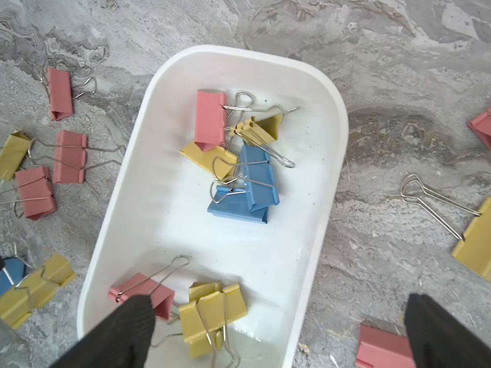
Which direction, left or right from the camera's perspective, does the yellow binder clip near x=487, y=241 travel if someone pushes it directly away from the pink clip near x=210, y=113?
[A] right [B] left
Answer: A
Seen from the wrist camera, if a straight sideways move brings the gripper against the yellow binder clip near x=487, y=241, which side of the yellow binder clip near x=487, y=241, left or right, stays untouched?
[A] left [B] right
Answer: B
